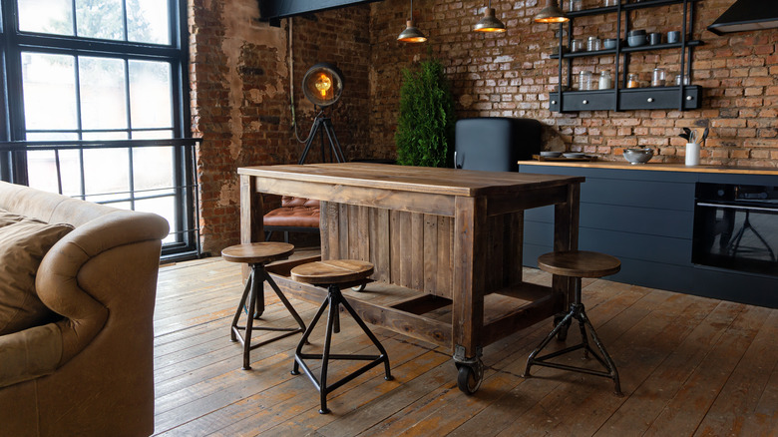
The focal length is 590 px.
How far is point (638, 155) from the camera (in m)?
4.69
